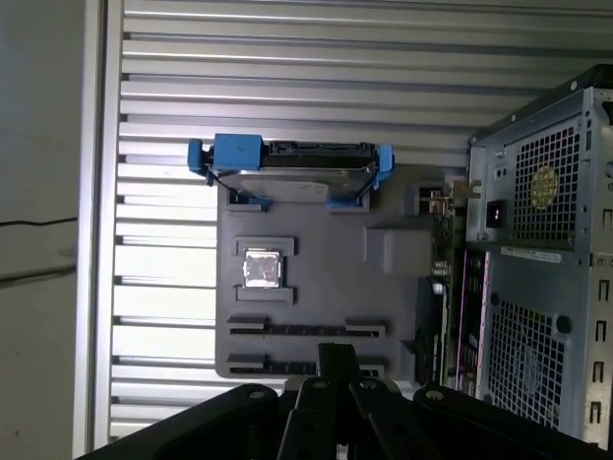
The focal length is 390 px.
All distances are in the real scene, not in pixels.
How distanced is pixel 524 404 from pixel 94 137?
426mm

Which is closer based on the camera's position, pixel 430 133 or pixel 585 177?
pixel 585 177

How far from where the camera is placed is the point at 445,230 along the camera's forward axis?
0.303 metres

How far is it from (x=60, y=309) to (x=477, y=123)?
1.289 m

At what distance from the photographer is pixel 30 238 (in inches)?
47.43

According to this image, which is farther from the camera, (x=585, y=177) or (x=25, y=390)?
(x=25, y=390)

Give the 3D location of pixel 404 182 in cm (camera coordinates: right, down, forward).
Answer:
(9.4, -4.5, 37.1)

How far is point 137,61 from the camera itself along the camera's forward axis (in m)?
0.379

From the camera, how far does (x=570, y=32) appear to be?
376 mm

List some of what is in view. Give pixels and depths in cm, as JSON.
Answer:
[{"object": "small square processor chip", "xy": [261, 270], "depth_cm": 35.8}]

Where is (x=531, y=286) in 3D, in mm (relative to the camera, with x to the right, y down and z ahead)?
(150, 37, 256)

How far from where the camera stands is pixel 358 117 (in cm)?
37.7

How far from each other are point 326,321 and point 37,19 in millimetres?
1406

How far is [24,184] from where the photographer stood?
1.209 m

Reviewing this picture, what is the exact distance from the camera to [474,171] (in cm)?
36.5

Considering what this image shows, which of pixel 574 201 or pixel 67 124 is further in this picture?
pixel 67 124

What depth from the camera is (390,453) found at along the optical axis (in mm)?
76

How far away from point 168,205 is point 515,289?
12.16 inches
